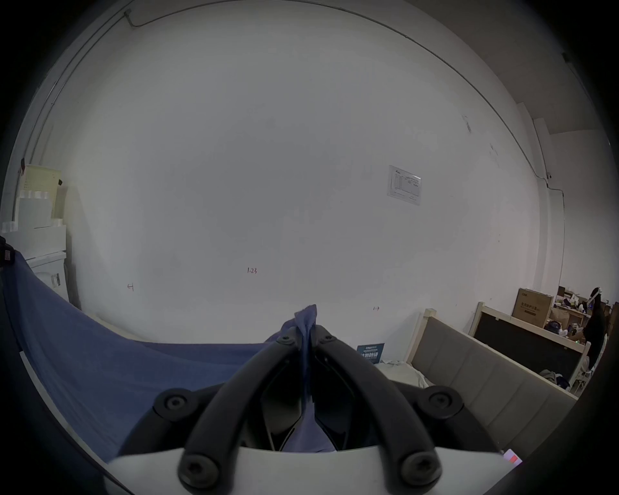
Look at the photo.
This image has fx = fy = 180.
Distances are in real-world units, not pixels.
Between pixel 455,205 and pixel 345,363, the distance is 128 cm.
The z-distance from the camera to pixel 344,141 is 74 cm.
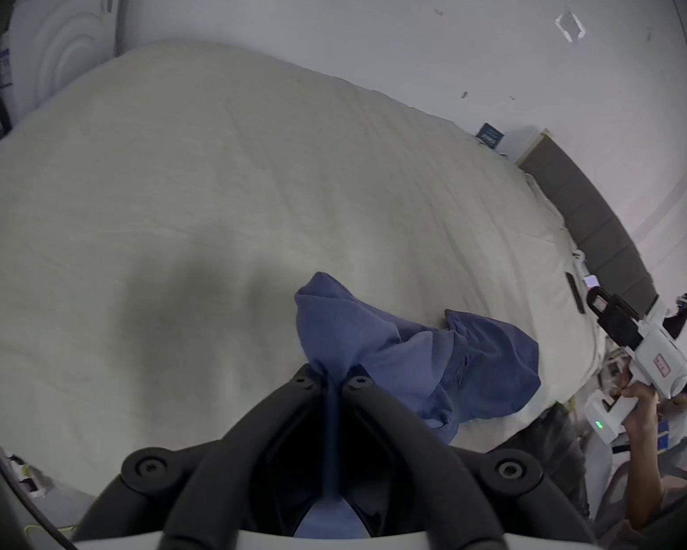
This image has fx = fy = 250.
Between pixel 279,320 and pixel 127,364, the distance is 15 cm.
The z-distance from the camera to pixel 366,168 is 44 cm.
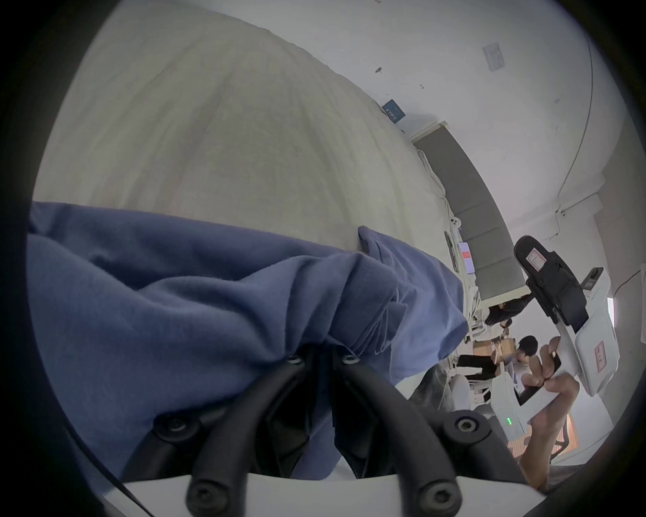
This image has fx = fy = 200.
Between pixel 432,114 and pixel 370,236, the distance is 145 cm.
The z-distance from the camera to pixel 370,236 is 18 cm.
